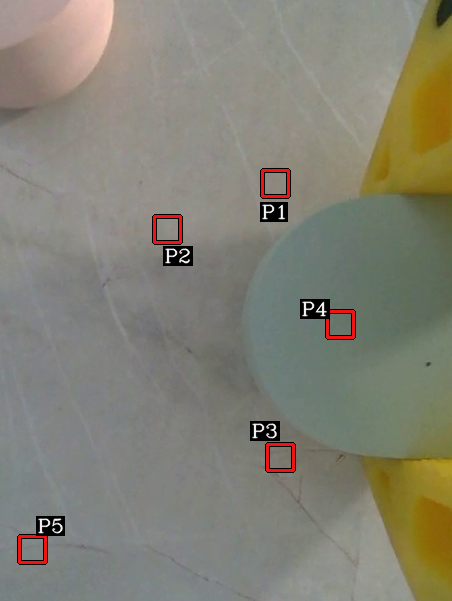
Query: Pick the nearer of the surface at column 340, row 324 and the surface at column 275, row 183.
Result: the surface at column 340, row 324
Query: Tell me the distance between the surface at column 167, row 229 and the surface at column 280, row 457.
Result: approx. 5.0 centimeters
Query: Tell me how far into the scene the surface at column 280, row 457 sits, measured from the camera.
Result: approx. 9.4 centimeters
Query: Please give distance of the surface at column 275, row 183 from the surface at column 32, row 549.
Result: approx. 8.7 centimeters
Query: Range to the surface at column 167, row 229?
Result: approx. 9.6 centimeters
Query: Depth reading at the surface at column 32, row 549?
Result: approx. 8.9 centimeters
